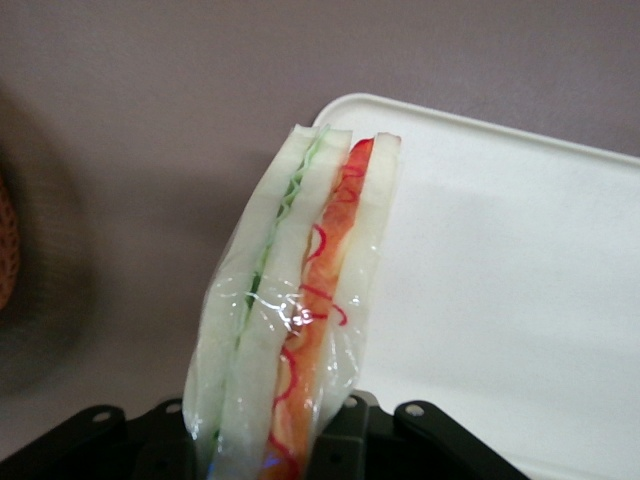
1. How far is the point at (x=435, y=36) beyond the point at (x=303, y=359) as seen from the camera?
15.6 cm.
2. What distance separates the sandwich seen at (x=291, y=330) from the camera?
10.3 cm.
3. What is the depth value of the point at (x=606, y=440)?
31.6 cm.
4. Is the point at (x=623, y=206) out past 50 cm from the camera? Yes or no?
No.
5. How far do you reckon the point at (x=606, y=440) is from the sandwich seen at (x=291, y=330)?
34.9 cm.
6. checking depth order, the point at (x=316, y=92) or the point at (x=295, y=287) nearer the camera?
The point at (x=295, y=287).
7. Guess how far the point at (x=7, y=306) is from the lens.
32.3 cm.
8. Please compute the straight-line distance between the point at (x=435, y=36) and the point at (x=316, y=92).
8.6 cm.
